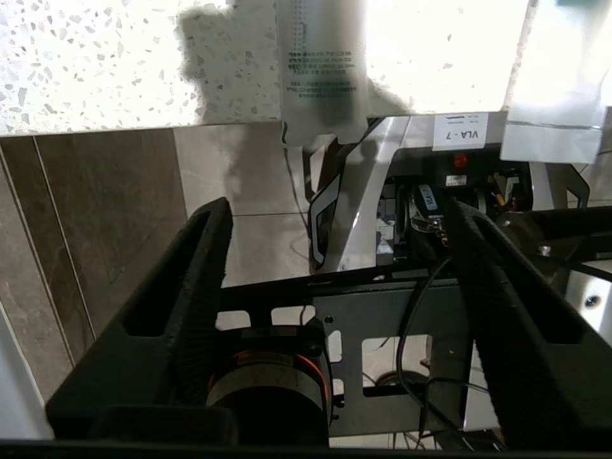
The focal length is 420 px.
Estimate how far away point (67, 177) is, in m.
0.56
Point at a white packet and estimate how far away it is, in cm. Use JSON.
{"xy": [320, 24], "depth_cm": 15.3}
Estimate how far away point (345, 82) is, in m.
0.16
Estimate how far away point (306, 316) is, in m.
0.31
